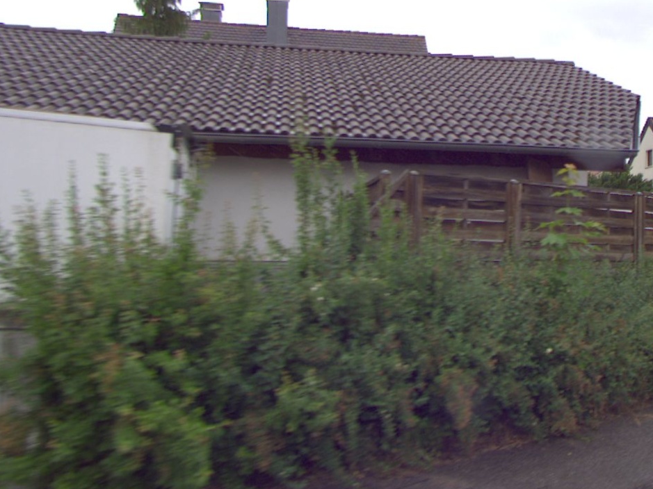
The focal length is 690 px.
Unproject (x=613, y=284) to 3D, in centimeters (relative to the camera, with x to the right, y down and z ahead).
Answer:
(273, 37, 631)

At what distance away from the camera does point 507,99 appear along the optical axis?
900 centimetres

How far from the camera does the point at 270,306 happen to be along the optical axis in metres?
4.07

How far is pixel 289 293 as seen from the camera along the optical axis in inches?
161

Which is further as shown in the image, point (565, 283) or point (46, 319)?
point (565, 283)

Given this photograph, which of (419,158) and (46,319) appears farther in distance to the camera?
(419,158)

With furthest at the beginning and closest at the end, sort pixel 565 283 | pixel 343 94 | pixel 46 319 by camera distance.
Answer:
pixel 343 94 > pixel 565 283 > pixel 46 319

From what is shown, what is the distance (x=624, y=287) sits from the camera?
18.7 feet

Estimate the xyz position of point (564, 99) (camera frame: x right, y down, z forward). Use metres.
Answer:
(3.32, -1.95, 9.30)

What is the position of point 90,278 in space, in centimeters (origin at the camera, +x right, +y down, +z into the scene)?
(-121, 17, 376)

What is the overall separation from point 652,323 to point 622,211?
1.60 metres

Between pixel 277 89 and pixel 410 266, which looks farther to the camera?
pixel 277 89

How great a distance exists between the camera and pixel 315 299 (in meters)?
3.98

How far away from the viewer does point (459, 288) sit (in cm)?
476

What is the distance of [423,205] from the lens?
5713 mm

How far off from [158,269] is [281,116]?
4183 mm

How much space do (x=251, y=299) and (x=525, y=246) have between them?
248cm

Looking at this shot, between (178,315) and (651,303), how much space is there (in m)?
3.92

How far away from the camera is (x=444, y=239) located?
4.80m

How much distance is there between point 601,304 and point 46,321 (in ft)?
14.1

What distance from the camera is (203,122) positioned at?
23.3 feet

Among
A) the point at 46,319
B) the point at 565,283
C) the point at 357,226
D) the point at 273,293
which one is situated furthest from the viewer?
the point at 357,226

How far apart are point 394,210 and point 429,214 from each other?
0.86 feet
